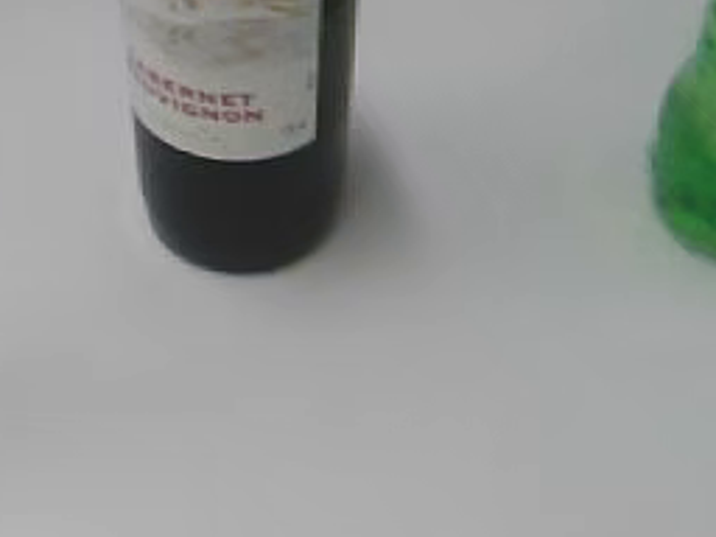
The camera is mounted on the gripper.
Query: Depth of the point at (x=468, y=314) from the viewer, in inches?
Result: Around 15.4 inches
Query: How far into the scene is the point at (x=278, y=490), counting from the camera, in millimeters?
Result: Around 351 millimeters
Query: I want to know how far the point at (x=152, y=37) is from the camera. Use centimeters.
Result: Around 31.9 centimeters
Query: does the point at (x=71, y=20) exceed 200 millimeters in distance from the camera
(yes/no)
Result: Yes
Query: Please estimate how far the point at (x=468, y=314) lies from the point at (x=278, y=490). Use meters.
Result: Around 0.079 meters
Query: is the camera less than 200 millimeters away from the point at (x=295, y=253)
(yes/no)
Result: No
